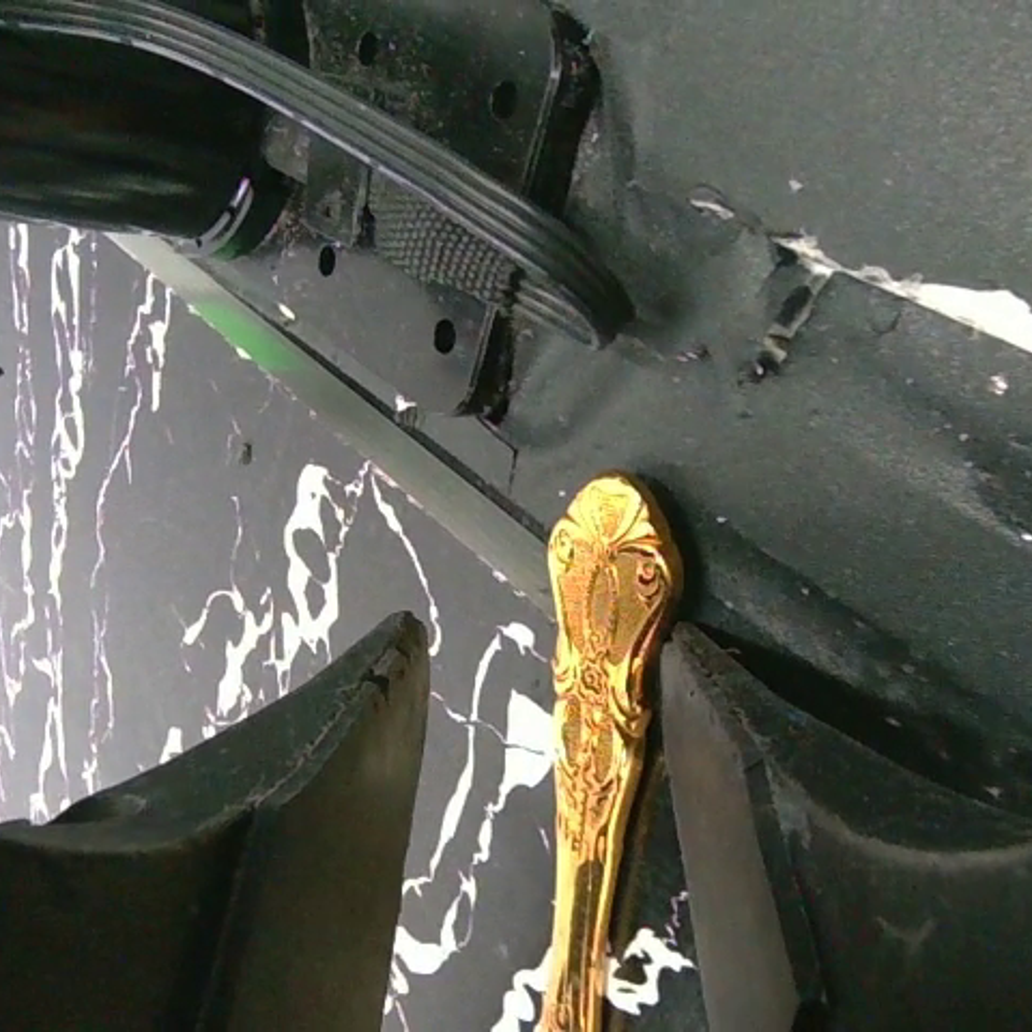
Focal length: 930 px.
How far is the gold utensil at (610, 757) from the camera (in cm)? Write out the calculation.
Actual span ~ 8.7 cm
Opposite edges: (606, 978), (617, 473)
Span in pixels = sqrt((617 - 606)**2 + (978 - 473)**2) = 505 px
Distance = focal length * actual span / span in pixels = 930 * 8.7 / 505 = 16.0 cm
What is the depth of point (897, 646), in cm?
12.3
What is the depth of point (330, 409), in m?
0.21
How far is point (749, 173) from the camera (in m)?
0.12
